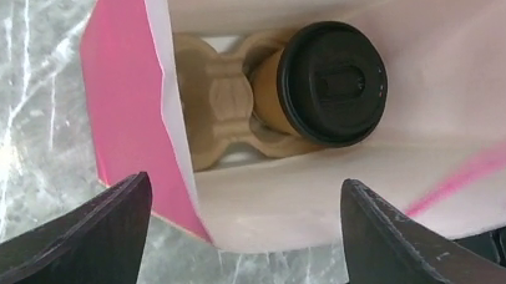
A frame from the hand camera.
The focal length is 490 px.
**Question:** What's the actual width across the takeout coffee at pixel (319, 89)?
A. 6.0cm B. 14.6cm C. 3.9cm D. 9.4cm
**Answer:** D.

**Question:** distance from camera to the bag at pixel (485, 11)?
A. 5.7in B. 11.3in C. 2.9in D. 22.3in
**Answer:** B.

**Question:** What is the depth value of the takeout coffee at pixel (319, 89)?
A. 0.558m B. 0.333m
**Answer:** B.

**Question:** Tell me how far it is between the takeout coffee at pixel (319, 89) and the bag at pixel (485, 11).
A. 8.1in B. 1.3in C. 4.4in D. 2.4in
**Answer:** C.

